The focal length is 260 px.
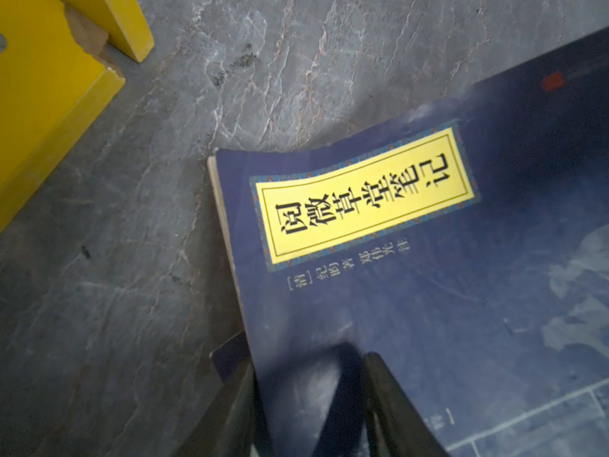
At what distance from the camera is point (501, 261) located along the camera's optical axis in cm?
10.5

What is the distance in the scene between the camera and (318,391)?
89 millimetres

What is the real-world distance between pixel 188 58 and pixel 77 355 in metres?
0.129

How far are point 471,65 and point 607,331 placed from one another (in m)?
0.145

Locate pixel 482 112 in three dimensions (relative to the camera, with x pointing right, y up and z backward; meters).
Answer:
(0.079, 0.048, -0.113)

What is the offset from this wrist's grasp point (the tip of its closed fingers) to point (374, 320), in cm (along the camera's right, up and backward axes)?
(2.7, 1.7, -0.4)

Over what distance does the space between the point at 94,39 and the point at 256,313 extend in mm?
124

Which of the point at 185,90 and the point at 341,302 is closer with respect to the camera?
the point at 341,302

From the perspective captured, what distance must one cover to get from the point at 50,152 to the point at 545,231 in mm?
203

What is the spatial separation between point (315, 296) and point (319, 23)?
13.6 cm

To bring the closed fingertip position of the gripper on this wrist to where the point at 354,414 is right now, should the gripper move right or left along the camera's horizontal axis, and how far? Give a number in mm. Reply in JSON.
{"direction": "right", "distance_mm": 18}

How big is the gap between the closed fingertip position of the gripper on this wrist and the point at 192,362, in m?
0.048

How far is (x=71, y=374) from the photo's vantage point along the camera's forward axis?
100mm

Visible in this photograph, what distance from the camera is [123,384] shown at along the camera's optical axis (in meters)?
0.103

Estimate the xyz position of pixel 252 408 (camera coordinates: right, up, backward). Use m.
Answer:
(-0.018, -0.056, -0.087)

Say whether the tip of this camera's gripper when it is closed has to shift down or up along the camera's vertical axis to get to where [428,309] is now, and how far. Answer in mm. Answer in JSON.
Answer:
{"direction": "up", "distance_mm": 20}

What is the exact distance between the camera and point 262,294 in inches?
3.65

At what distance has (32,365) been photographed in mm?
98

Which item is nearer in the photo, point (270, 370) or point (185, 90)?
point (270, 370)

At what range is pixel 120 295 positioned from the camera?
0.106 meters

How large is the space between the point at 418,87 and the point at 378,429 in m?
0.156

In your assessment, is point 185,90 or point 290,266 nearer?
point 290,266

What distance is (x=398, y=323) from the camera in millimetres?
99

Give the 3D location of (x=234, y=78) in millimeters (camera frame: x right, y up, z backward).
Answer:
(-35, 69, -127)

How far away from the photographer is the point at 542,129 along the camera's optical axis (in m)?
0.109
